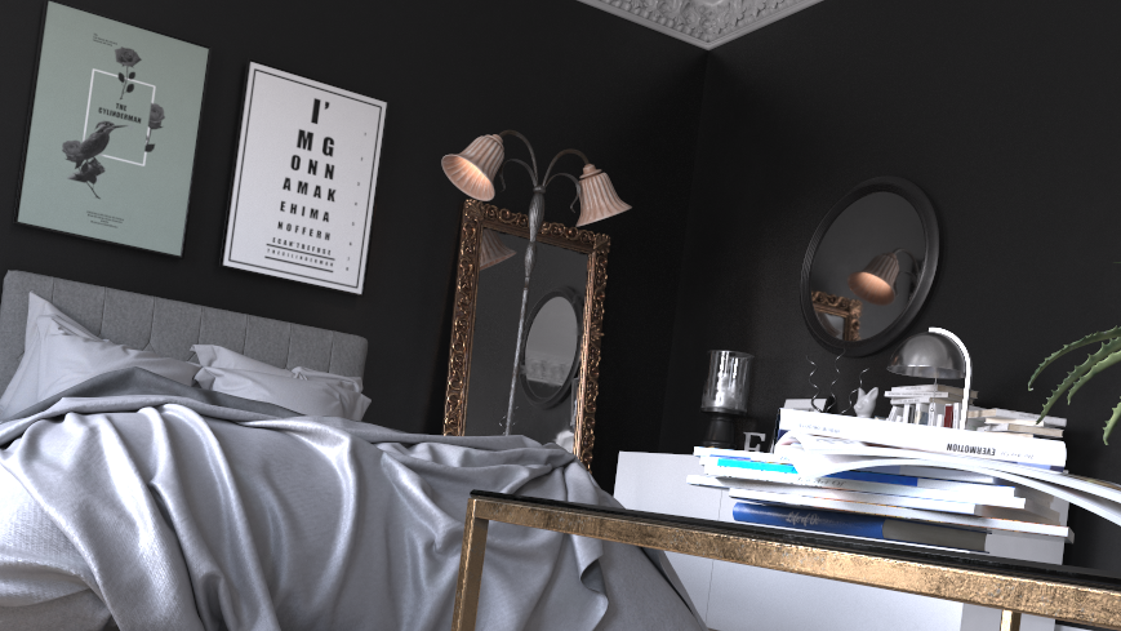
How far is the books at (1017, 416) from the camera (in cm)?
466.5
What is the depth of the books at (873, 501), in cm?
126.2
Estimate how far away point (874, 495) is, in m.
1.244
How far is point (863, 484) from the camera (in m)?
1.263
